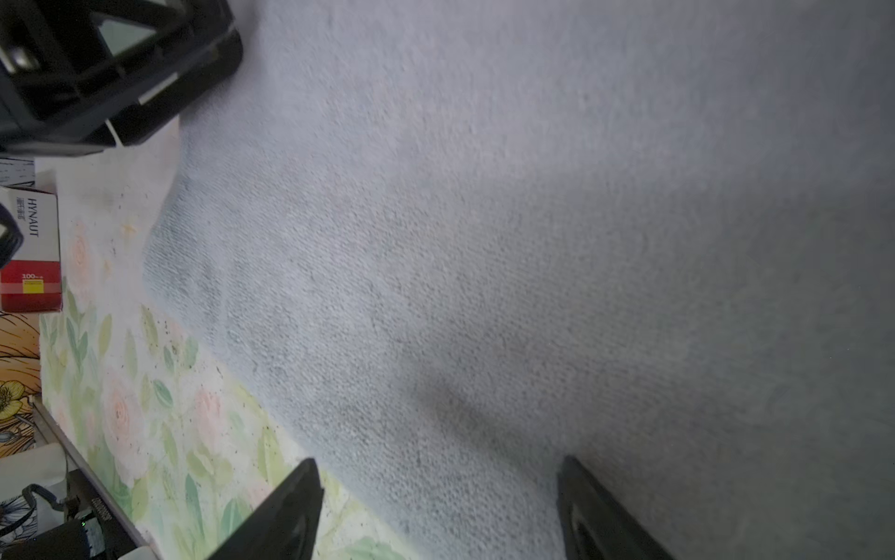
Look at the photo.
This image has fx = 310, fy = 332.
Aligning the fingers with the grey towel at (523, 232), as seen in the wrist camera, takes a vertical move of 5.9 cm up.
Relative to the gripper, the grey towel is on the right.
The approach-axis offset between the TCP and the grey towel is 3.9 cm.
